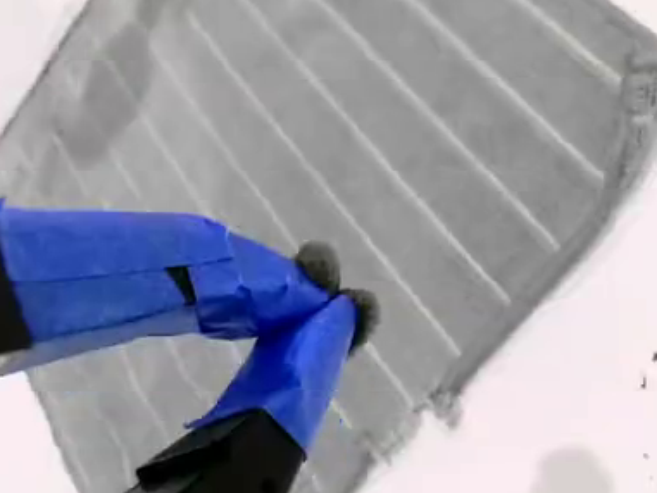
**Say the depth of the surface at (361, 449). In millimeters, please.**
279 millimeters

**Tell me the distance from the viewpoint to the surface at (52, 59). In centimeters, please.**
45.7 centimeters

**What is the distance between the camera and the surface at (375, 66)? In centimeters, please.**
30.4 centimeters

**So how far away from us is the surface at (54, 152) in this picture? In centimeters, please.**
44.0 centimeters

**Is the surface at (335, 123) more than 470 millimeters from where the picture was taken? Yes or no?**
no

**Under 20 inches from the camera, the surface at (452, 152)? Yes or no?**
yes

